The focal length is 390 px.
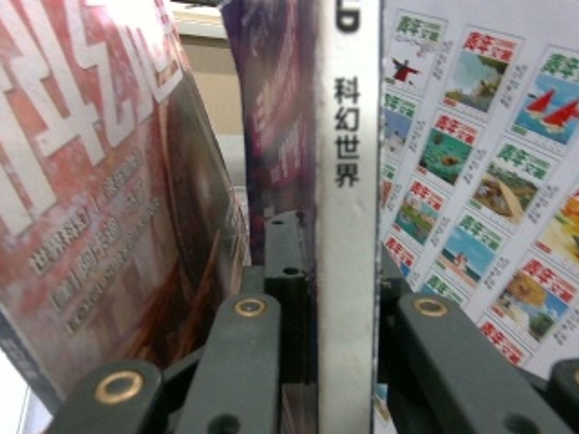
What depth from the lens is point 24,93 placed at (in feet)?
0.257

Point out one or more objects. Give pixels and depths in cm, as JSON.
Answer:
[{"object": "red-covered magazine", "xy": [64, 181], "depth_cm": 8.7}]

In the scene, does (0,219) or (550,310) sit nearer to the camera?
(0,219)

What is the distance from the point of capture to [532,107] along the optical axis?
153 millimetres

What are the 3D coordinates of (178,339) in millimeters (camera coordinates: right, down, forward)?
(-38, 42, 133)

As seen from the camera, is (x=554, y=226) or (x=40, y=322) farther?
(x=554, y=226)

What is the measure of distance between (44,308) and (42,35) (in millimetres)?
60

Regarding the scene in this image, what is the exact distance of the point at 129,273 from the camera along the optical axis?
0.368 feet

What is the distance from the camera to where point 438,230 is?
0.196 meters

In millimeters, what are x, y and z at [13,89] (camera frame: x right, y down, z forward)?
(-54, -25, 75)

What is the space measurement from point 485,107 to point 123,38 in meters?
0.144

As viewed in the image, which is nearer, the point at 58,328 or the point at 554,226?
the point at 58,328

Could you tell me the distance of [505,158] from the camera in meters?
0.165

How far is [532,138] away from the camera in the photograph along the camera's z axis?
0.156m

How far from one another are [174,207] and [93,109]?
56 millimetres

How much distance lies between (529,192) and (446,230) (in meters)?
0.043

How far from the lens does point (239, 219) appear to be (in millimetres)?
261

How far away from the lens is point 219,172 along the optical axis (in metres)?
0.223
